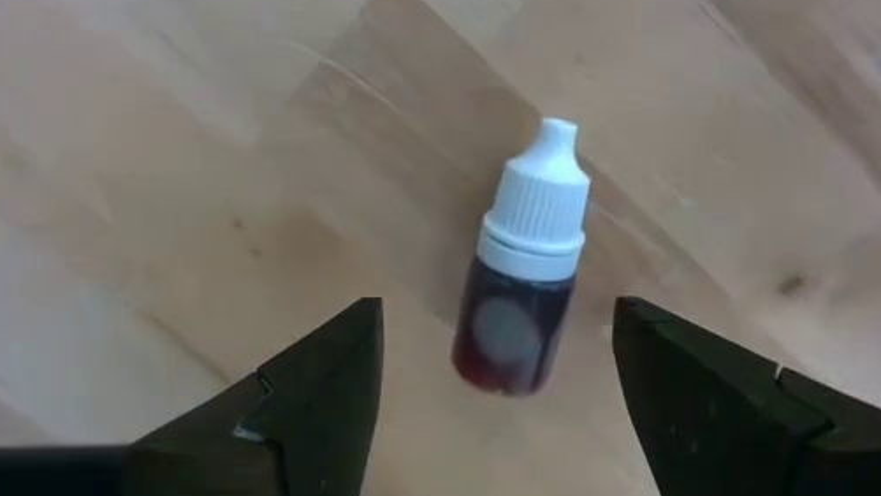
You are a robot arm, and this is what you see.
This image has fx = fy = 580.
Am I, at my fingertips, closer than 0.029 metres to the food coloring bottle seen at x=516, y=294? Yes
